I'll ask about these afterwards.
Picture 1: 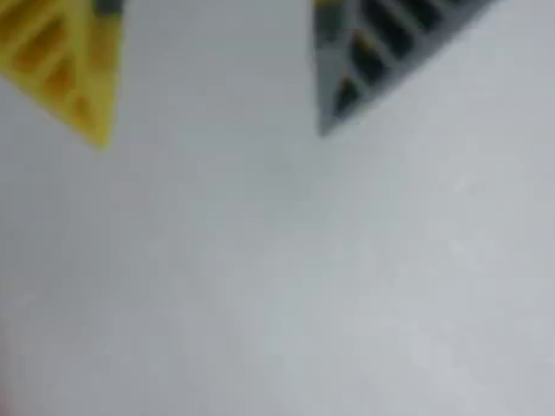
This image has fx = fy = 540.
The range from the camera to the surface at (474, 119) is 212 millimetres.
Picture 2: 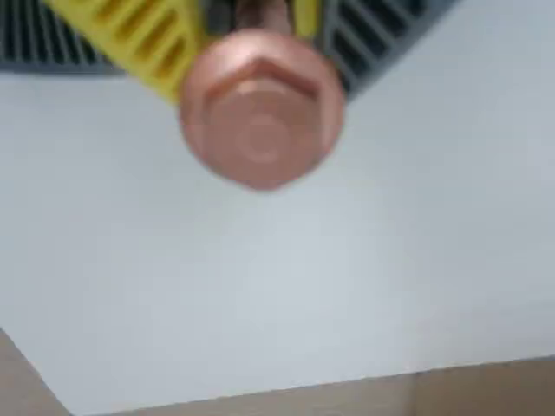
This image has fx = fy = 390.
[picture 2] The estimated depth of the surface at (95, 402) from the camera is 288 millimetres.
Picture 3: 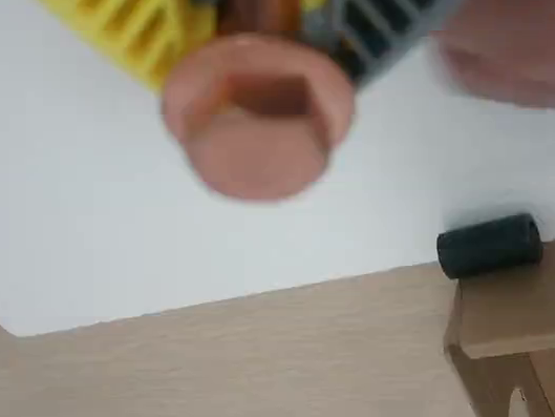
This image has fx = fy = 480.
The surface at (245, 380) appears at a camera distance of 297 millimetres.
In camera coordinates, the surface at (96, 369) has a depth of 296 millimetres.
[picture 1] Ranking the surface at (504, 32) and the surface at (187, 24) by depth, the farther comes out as the surface at (504, 32).
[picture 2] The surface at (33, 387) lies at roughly 277 millimetres from the camera.
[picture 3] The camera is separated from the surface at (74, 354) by 297 millimetres.
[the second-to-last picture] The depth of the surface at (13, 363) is 286 millimetres.
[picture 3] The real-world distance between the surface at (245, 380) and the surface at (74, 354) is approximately 108 millimetres.
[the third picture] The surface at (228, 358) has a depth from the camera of 296 millimetres.
